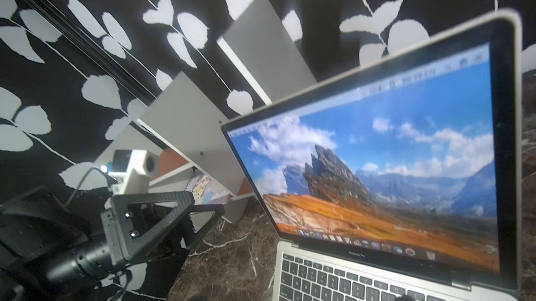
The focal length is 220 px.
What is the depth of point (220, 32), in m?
0.528
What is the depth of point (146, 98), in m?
0.762
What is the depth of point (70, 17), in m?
0.608
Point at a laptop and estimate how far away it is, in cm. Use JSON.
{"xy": [380, 161], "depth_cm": 19.8}
